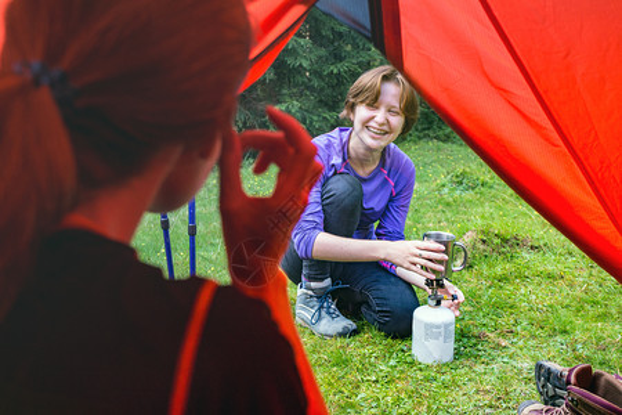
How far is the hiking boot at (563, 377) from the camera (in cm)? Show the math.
Edge pixels: (534, 377), (591, 377)
Actual size ~ 14.2 cm
Size in pixels = 591 - 534 = 57 px
Focal length ~ 580 px
Distance from the camera = focal length * actual size / size in pixels = 580 * 14.2 / 57 = 144.5 cm
